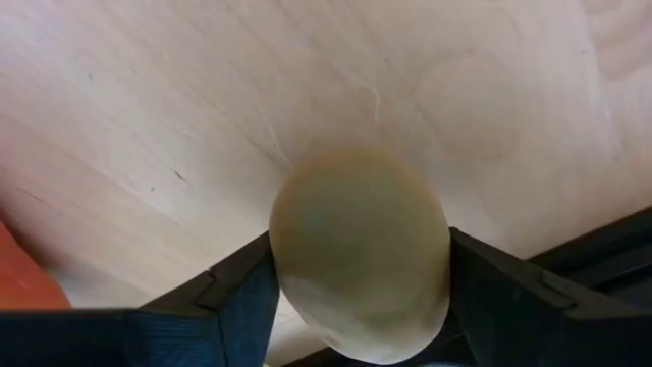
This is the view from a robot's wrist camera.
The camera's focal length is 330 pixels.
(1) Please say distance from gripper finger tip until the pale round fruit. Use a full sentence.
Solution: Distance from the claw tips to the pale round fruit is estimated at 27 mm.
